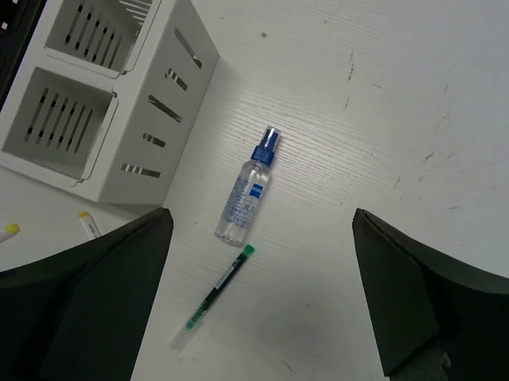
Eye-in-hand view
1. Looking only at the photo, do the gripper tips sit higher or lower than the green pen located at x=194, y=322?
The gripper tips are higher in the photo.
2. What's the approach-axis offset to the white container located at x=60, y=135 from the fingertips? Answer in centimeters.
Roughly 15.5 cm.
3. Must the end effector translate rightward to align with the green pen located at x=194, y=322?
No.
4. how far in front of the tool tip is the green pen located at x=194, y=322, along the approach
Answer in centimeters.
The green pen located at x=194, y=322 is 2.8 cm ahead.
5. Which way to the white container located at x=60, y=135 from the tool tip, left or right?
Left, that's it.
